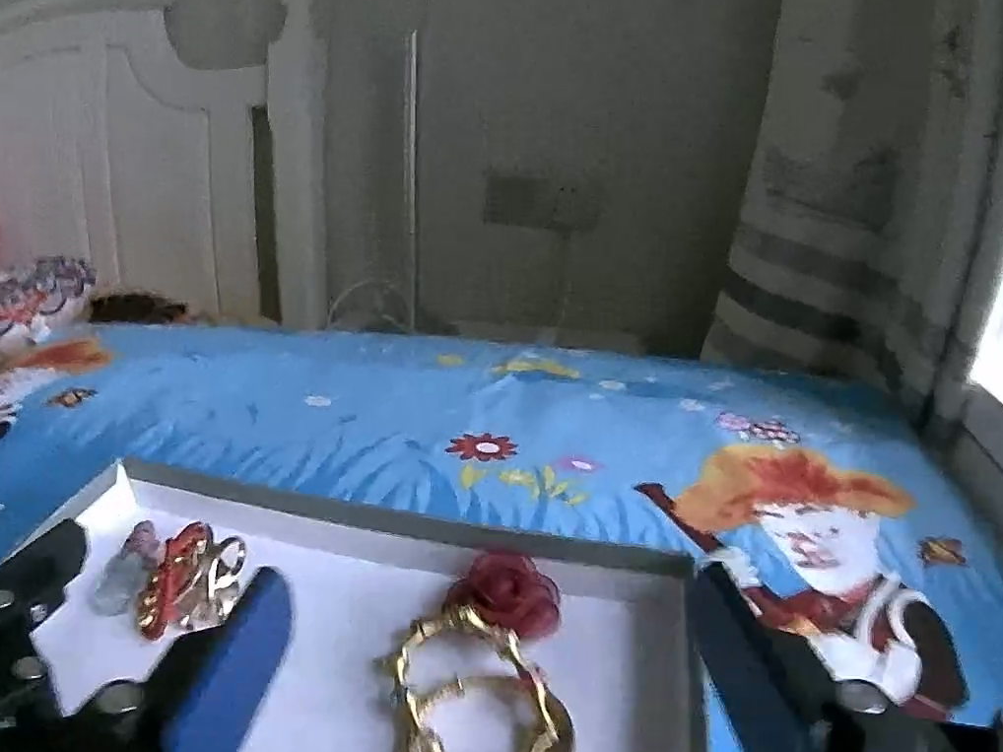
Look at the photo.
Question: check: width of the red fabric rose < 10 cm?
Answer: yes

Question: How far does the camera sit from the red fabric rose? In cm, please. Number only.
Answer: 23.1

